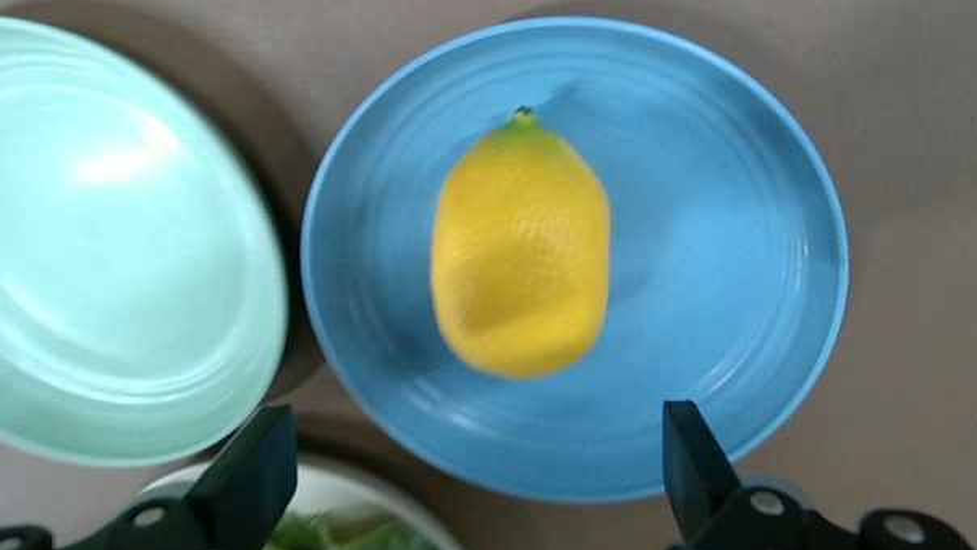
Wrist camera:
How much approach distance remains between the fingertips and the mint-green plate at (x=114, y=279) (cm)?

10.9

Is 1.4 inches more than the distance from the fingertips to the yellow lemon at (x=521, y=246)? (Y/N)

N.

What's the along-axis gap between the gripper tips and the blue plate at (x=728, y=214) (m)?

0.067

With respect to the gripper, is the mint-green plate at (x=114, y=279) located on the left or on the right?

left

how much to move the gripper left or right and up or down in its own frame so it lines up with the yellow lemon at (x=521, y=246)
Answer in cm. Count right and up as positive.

[1.1, 3.7]

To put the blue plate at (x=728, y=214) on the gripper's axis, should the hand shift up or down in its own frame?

up

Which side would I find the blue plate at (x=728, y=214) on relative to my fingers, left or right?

right

